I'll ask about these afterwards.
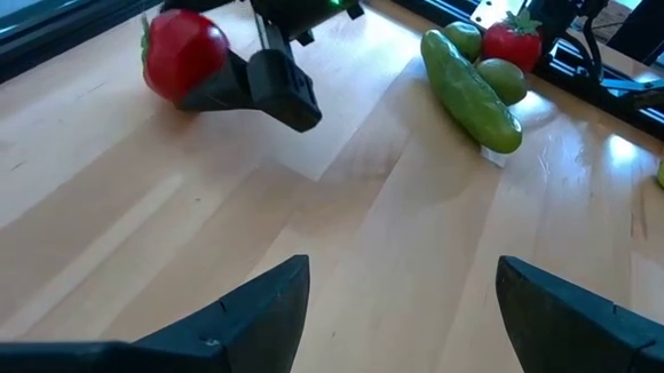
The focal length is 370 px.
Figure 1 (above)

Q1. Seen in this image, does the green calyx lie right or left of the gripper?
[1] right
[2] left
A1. 1

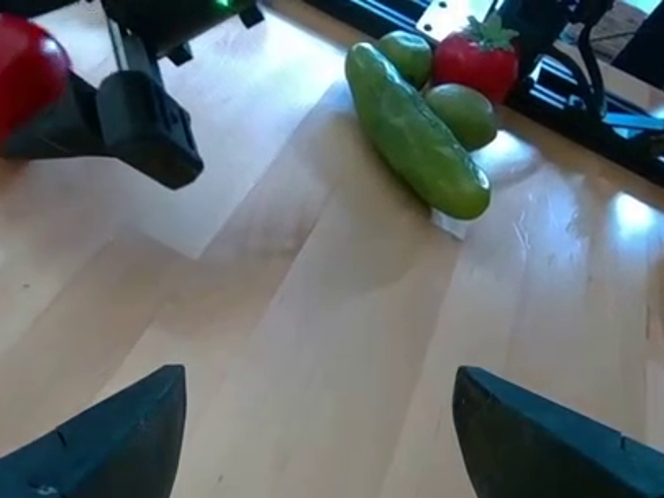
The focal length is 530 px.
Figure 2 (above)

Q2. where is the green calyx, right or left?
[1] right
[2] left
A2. 1

